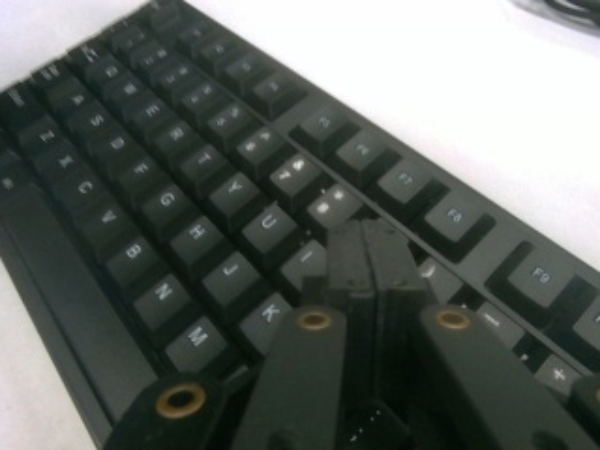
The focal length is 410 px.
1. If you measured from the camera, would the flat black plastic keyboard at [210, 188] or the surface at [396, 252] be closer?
That would be the surface at [396, 252].
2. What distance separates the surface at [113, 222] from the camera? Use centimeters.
Approximately 14.1 centimeters.
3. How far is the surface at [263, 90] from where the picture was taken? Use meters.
Somewhere near 0.158 meters.
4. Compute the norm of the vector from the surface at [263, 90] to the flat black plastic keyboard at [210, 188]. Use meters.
About 0.045 meters.
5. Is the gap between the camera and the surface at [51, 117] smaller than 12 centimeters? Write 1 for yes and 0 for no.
0
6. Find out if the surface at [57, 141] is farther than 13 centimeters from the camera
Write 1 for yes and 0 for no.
1
